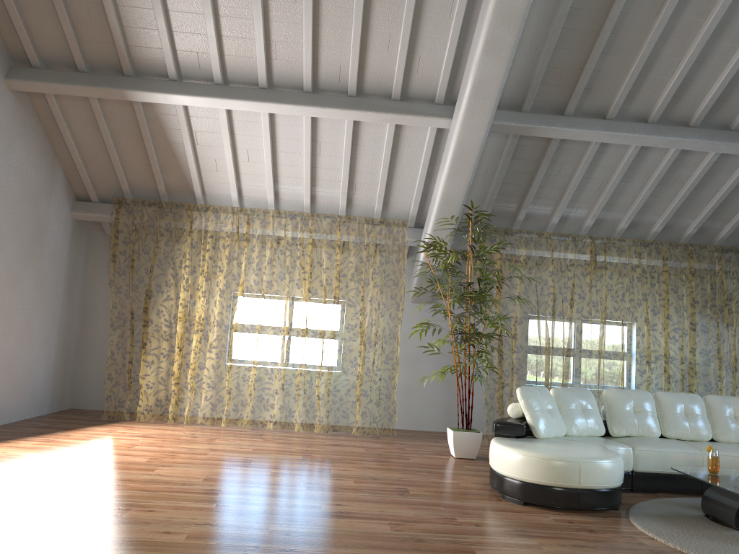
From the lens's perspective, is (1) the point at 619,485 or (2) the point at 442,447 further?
(2) the point at 442,447

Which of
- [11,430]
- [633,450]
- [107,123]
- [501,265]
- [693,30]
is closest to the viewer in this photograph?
[633,450]

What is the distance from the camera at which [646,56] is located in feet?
18.7

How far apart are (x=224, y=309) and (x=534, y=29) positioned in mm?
11549

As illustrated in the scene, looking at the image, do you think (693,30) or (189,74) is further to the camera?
(189,74)

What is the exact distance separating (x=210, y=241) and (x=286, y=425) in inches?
199

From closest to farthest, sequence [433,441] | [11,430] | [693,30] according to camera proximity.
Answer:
1. [693,30]
2. [11,430]
3. [433,441]

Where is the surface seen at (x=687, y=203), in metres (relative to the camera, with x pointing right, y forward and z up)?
(3.71, 7.46, 0.86)

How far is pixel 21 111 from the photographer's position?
6.29 meters

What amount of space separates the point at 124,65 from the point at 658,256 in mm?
10440

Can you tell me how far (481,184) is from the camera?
24.0 feet

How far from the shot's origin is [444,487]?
486 cm

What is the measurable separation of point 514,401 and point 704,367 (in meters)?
3.75

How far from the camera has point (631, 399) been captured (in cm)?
572

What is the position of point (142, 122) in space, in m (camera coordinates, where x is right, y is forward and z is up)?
(-2.34, 6.59, 1.59)

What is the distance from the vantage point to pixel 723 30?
5529 mm

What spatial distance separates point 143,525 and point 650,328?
1142 centimetres

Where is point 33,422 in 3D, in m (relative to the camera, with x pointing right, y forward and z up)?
(-3.51, 6.69, -1.52)

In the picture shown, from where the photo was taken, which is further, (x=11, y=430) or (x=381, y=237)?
(x=381, y=237)

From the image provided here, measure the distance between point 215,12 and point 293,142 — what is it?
5.38 ft

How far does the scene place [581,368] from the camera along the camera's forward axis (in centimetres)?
1245

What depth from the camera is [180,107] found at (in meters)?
6.41

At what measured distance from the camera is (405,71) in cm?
602
